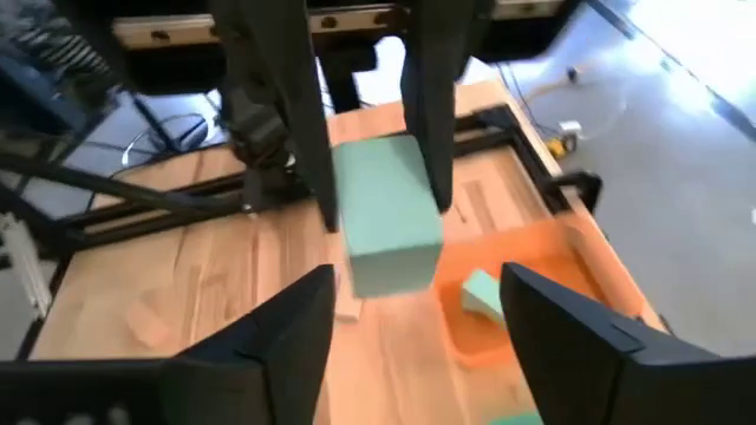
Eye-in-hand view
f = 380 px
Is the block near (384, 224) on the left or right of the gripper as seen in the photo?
left
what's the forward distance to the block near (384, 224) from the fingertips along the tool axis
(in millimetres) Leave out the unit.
16
